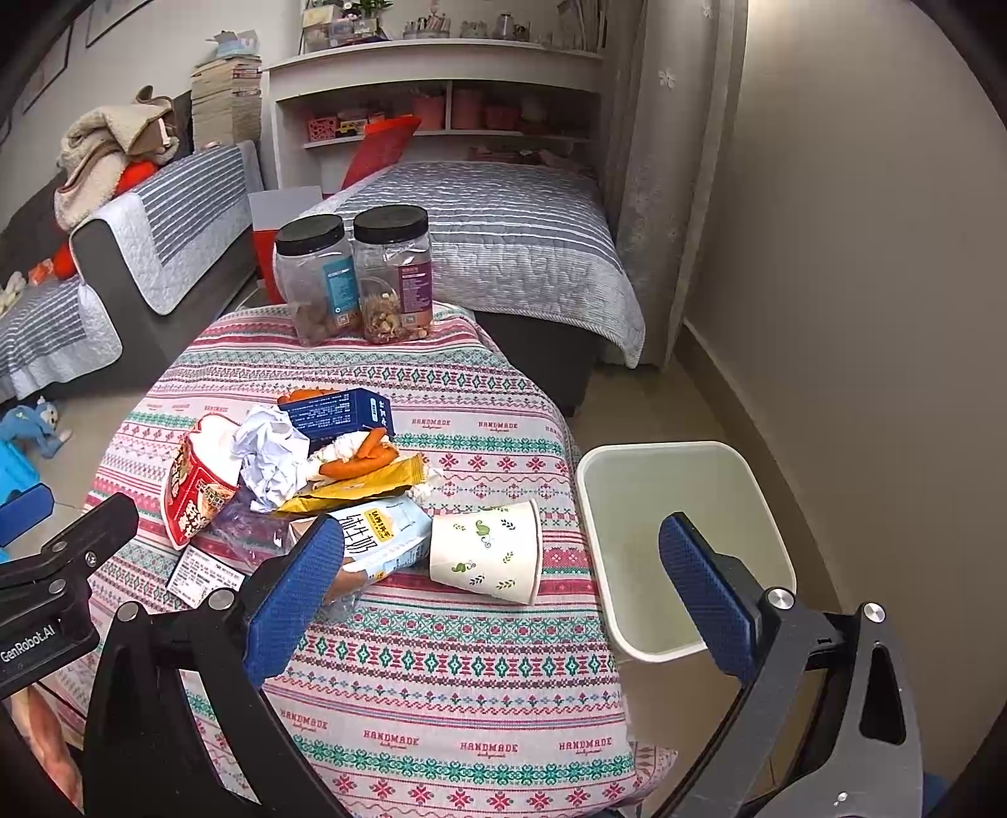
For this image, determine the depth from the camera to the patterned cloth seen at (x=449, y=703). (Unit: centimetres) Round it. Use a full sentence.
The distance between the lens and the patterned cloth seen at (x=449, y=703) is 22 centimetres.
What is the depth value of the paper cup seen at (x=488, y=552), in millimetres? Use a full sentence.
The paper cup seen at (x=488, y=552) appears at a camera distance of 265 millimetres.
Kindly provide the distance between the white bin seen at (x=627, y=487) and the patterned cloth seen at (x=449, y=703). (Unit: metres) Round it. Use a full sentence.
The patterned cloth seen at (x=449, y=703) lies at a distance from the white bin seen at (x=627, y=487) of about 0.30 metres.
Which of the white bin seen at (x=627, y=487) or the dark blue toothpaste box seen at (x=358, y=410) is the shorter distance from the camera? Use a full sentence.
Checking the white bin seen at (x=627, y=487) against the dark blue toothpaste box seen at (x=358, y=410), the one with less depth is the dark blue toothpaste box.
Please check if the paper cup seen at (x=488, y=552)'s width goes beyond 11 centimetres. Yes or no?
no
